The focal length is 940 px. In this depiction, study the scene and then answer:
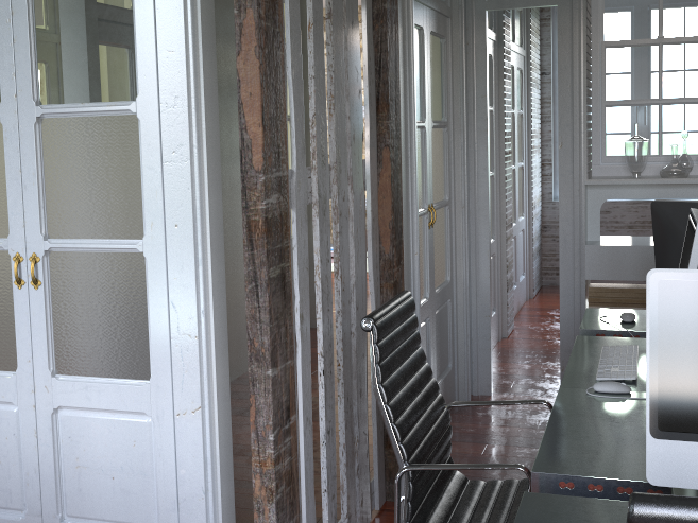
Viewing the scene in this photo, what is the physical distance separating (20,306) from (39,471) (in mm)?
562

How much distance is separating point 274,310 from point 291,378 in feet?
0.79

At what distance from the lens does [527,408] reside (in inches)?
200

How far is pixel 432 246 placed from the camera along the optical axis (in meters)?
4.62

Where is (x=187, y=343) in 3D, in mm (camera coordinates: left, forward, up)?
(497, 2896, -251)

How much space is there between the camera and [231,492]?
3.04 meters

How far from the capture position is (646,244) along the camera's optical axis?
503 cm

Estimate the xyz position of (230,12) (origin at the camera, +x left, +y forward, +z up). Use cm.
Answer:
(72, 565, 152)

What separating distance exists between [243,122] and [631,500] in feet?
5.03

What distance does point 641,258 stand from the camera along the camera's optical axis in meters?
5.00

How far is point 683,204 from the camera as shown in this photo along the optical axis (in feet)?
11.2

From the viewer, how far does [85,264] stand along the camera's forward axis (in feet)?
9.84

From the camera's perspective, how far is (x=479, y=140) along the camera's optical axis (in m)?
5.15

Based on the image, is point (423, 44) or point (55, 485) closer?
point (55, 485)

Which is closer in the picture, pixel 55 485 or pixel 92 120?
pixel 92 120

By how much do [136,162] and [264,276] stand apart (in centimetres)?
68

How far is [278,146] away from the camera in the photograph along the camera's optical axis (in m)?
2.56

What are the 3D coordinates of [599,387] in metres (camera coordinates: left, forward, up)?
(-0.72, 2.73, -0.36)

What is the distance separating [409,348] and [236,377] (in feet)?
10.8

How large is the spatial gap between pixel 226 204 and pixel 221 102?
2.01 feet

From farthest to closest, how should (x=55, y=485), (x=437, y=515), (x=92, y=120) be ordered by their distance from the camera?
(x=55, y=485)
(x=92, y=120)
(x=437, y=515)

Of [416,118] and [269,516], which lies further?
[416,118]

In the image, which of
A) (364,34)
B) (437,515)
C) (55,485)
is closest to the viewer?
(437,515)
